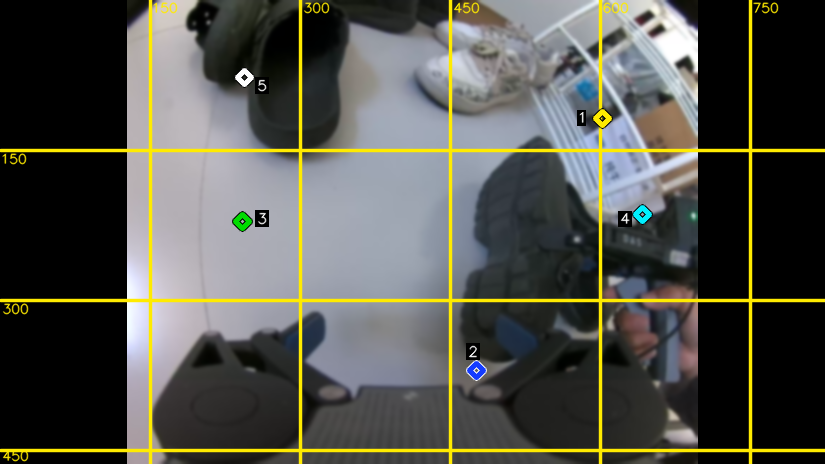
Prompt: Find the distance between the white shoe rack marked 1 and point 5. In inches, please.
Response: 44.7

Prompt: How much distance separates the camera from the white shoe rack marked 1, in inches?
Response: 30.7

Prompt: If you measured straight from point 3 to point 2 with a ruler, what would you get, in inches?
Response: 10.7

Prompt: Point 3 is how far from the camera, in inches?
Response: 7.4

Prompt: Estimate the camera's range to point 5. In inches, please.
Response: 8.4

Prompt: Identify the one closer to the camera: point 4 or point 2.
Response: point 2

